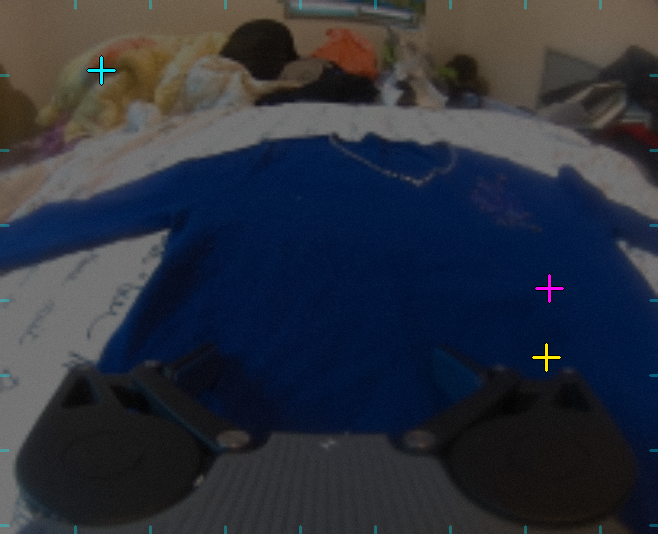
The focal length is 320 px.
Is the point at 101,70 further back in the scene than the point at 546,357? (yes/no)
yes
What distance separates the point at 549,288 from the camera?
18.2 cm
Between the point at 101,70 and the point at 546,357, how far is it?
100.6 cm
